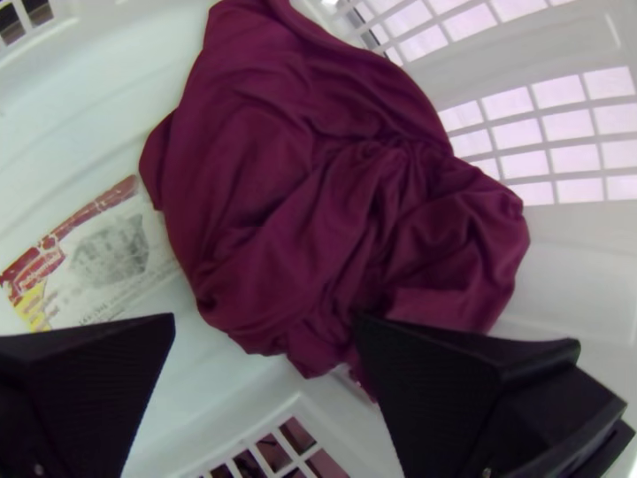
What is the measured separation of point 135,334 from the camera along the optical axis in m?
0.07

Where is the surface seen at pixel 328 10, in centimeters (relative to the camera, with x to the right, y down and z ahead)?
(1.7, -17.9, 19.1)

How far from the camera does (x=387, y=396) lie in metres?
0.09

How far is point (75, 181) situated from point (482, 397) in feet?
0.68

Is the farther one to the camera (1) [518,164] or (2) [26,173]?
(1) [518,164]

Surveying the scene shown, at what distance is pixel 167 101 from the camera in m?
0.16

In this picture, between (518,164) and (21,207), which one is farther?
(518,164)

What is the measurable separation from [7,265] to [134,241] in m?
0.09

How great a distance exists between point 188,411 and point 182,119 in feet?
0.63

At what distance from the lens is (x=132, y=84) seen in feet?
0.49

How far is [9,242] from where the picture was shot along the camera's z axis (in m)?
0.11

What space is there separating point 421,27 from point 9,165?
0.928 feet

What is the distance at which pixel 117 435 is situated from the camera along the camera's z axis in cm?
5.4

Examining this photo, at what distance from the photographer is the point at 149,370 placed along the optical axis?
0.07 meters

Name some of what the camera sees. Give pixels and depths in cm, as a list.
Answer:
- printed label [103,257]: 14.6 cm

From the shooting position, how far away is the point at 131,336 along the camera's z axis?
67 millimetres

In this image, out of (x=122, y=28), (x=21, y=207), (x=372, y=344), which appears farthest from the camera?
(x=122, y=28)

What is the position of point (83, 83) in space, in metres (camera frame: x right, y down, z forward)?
(-0.142, -0.102, 0.131)
